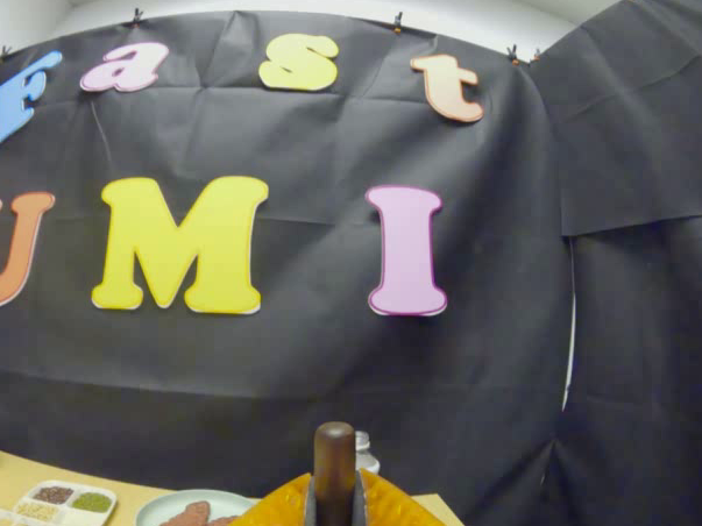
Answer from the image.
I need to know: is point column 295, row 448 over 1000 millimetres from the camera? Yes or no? No.
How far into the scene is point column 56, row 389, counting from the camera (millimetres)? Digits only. 556
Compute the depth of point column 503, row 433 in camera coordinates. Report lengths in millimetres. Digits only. 713
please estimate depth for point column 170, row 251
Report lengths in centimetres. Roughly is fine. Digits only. 68
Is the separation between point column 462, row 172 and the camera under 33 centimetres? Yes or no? No.
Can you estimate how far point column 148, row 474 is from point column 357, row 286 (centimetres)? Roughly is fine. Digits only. 62
